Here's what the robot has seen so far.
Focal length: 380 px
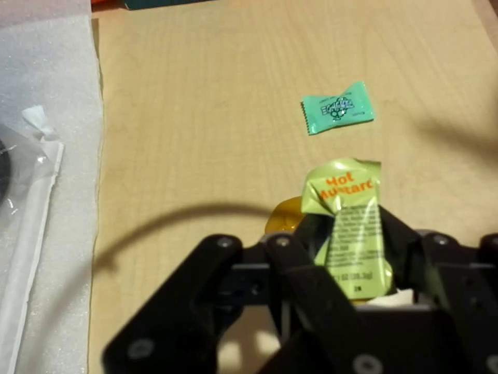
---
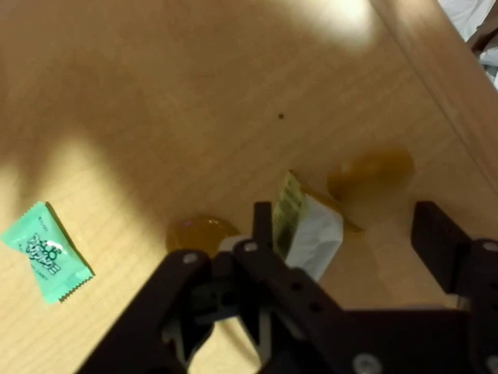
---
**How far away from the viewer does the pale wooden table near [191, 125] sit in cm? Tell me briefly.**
It's roughly 20.7 cm from the lens.

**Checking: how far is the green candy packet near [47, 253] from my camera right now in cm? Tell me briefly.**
Maybe 24.1 cm.

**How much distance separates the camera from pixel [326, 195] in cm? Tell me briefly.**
About 18.0 cm from the camera.

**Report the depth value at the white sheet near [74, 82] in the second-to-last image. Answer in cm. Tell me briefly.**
Roughly 36.0 cm from the viewpoint.

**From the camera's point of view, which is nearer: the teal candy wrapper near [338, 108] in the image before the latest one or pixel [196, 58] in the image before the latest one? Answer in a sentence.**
The teal candy wrapper near [338, 108] in the image before the latest one is closer to the camera.

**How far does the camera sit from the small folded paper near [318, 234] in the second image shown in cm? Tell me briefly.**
15.9 cm, roughly.

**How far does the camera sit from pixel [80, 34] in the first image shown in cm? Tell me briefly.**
Looks like 36.2 cm.

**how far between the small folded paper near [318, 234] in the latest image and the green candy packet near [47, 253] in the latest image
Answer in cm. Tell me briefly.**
Just about 17.3 cm.

